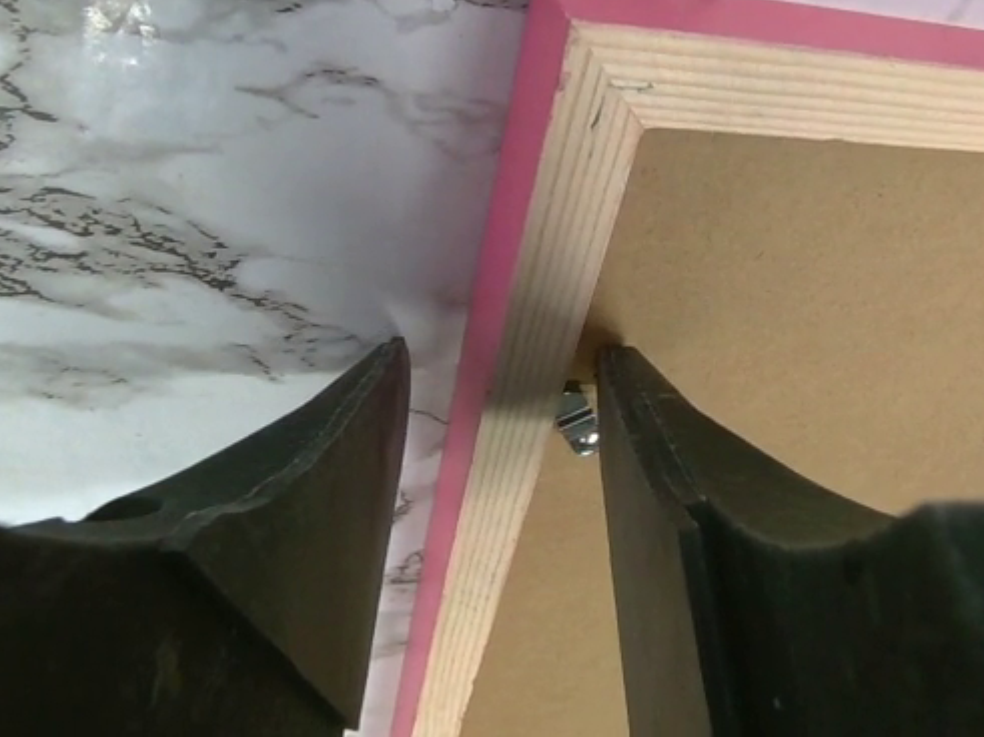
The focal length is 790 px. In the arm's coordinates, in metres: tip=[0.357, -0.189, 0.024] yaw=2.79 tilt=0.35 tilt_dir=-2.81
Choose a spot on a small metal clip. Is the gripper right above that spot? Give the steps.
Small metal clip: pixel (574, 421)
Spot straight below the gripper: (508, 364)
Error right in the image: about 0.013 m
Error up in the image: about -0.019 m
Image right, in the arm's axes = (cos(yaw), sin(yaw)) = (cos(2.79), sin(2.79)) = (-0.939, 0.344)
Image up, in the arm's axes = (-sin(yaw), cos(yaw)) = (-0.344, -0.939)
Move = error right * image right + error up * image up = 0.013 * (-0.939, 0.344) + (-0.019) * (-0.344, -0.939) = (-0.006, 0.022) m
Goal = tip + move = (0.357, -0.189) + (-0.006, 0.022) = (0.351, -0.167) m
Length of the move = sqrt((-0.006)^2 + 0.022^2) = 0.023 m
Lined up (within 0.02 m)? 0.023 >= 0.02, so no
